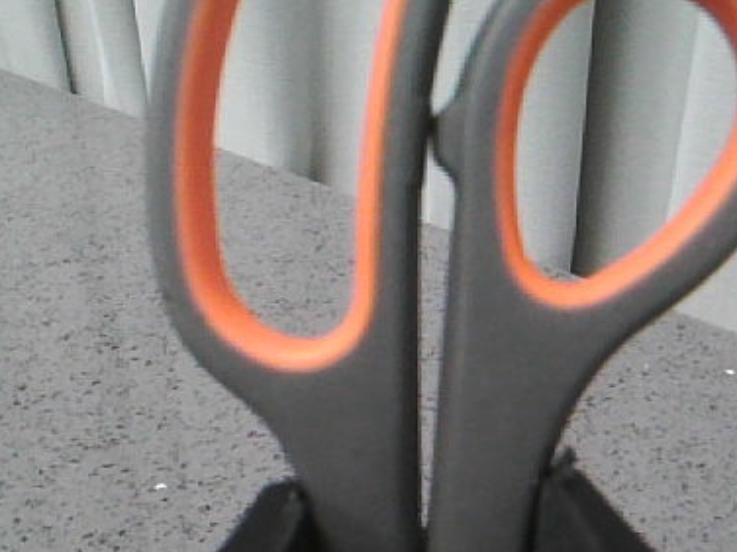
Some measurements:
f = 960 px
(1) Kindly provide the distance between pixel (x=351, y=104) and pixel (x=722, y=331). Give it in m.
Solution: 0.229 m
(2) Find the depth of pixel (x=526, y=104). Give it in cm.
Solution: 40.7 cm
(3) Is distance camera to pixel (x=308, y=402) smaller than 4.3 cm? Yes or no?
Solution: no
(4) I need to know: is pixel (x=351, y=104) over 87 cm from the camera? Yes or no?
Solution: no
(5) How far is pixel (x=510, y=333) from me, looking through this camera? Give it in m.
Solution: 0.099 m
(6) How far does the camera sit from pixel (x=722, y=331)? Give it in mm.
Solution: 380 mm
